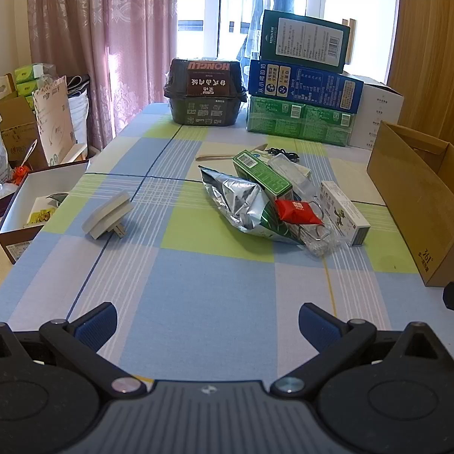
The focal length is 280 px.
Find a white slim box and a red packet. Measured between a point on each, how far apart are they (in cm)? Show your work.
White slim box: at (345, 212), depth ≈ 37.0 cm
Red packet: at (298, 212), depth ≈ 34.3 cm
Offset across the image ≈ 8.4 cm
Depth offset = 37.0 − 34.3 = 2.7 cm
Straight-line distance = √(offset across the image² + depth offset²) = √(8.4² + 2.7²) = 8.8 cm
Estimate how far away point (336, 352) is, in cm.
7.1
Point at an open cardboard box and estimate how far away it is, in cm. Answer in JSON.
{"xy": [439, 212], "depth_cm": 28.6}
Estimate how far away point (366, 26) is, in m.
0.69
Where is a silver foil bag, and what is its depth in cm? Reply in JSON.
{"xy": [240, 201], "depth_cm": 38.7}
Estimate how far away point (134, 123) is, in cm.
67.4
